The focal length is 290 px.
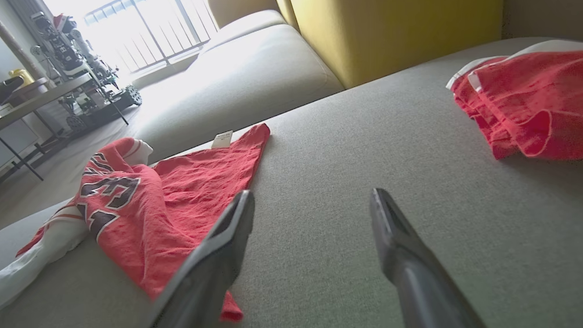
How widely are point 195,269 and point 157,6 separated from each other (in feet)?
12.44

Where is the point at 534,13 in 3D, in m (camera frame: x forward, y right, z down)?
(0.436, 0.403, -0.250)

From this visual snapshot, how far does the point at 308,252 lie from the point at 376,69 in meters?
0.45

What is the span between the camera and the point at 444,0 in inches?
18.55

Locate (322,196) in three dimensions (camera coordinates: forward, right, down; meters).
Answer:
(0.249, 0.027, 0.028)

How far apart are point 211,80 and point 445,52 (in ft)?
2.11

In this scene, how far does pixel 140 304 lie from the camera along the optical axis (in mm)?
233

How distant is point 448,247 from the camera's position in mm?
177

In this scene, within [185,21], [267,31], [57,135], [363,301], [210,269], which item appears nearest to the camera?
[210,269]

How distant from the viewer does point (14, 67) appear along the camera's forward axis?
9.118 ft

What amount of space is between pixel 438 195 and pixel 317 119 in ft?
0.66

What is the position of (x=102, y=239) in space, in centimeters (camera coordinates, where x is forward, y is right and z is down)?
(26.8, -16.8, 6.7)

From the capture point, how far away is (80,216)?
1.067ft

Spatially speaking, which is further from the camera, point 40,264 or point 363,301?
point 40,264

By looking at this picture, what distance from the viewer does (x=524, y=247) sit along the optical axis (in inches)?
6.33

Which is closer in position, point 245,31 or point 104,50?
point 245,31

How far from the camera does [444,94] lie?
0.32 m

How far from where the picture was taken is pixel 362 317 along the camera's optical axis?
0.547 feet

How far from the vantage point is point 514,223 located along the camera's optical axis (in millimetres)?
172

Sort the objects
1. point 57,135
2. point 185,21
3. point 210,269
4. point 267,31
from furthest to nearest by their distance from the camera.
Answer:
point 185,21, point 57,135, point 267,31, point 210,269

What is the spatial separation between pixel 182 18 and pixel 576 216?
3.74 m

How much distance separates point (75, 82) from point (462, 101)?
8.212ft

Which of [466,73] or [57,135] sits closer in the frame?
[466,73]
